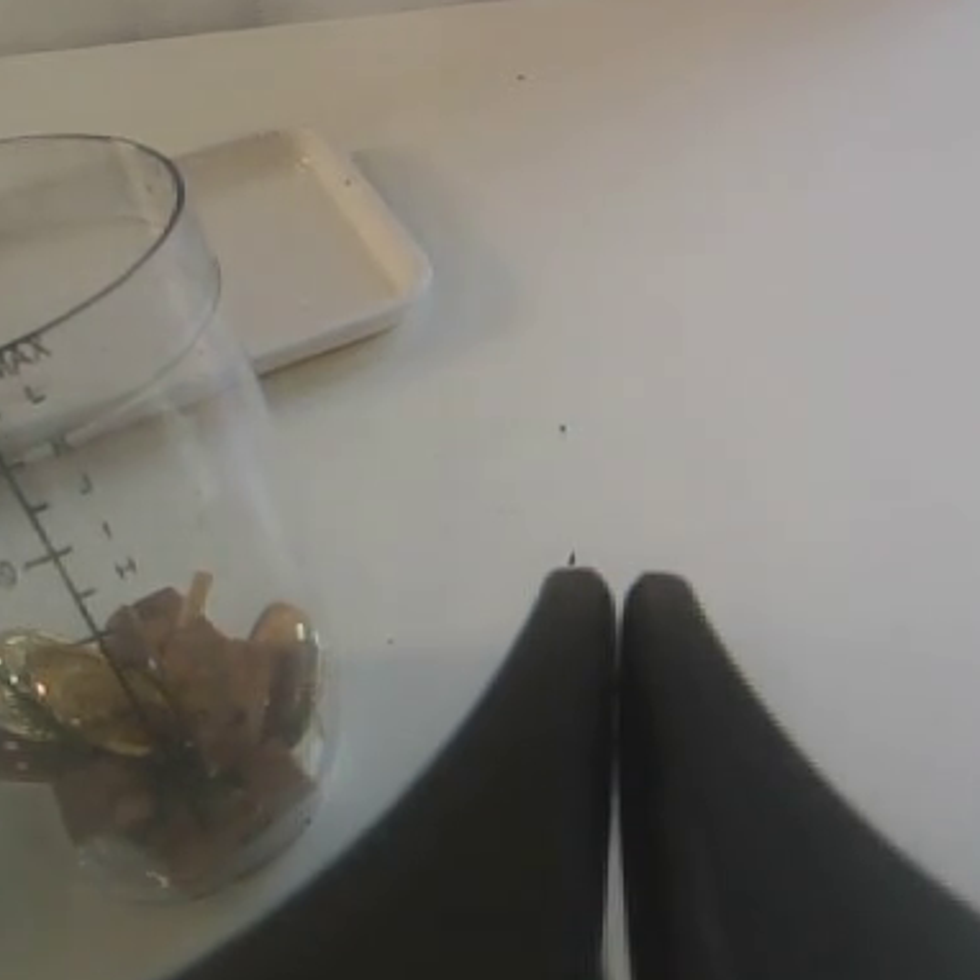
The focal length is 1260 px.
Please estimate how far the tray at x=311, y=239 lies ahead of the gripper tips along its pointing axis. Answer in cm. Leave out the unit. 41.2
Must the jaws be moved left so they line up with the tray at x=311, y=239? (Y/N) Y
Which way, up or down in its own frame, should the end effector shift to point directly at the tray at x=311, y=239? down
